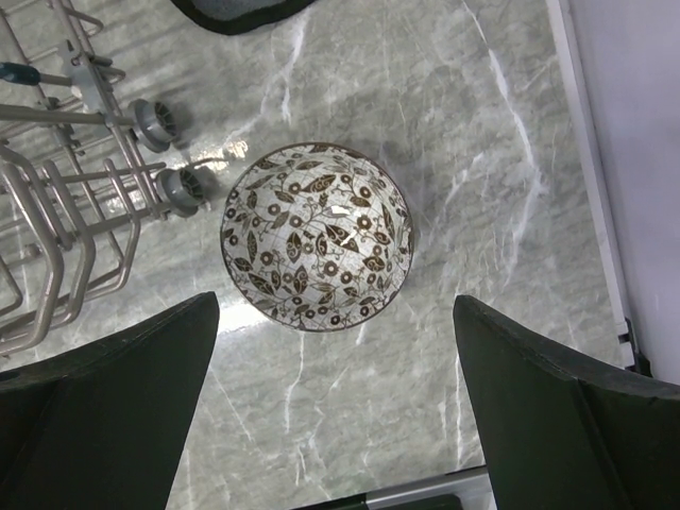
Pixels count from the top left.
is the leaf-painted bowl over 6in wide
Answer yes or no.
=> no
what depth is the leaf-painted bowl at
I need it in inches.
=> The camera is 11.8in from the leaf-painted bowl.
